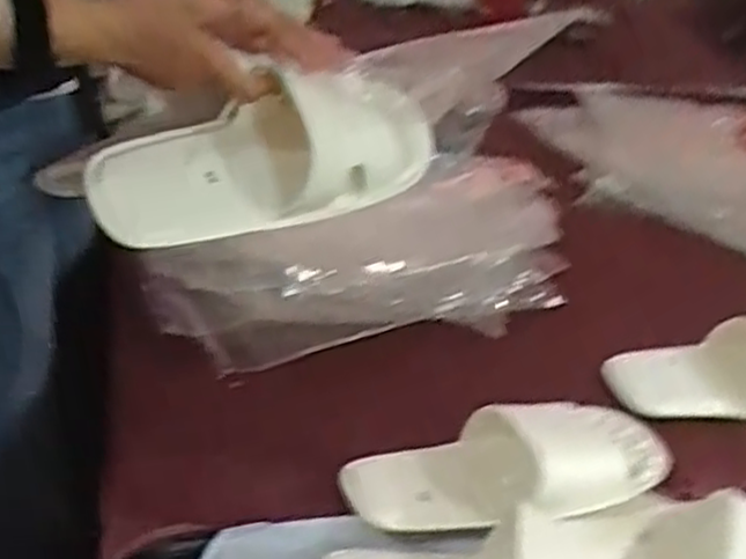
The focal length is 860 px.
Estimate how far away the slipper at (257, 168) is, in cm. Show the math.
Opposite edges: (84, 193), (426, 118)
Physical size parallel to the image plane ≈ 26.3 cm
Size in pixels = √((426 − 84)² + (193 − 118)²) = 350 px
Distance = focal length × physical size ÷ size in pixels = 860 × 26.3 ÷ 350 = 64.6 cm
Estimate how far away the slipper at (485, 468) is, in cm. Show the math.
Opposite edges: (338, 484), (665, 445)
Physical size parallel to the image plane ≈ 24.0 cm
Size in pixels = √((665 − 338)² + (484 − 445)²) = 329 px
Distance = focal length × physical size ÷ size in pixels = 860 × 24.0 ÷ 329 = 62.7 cm
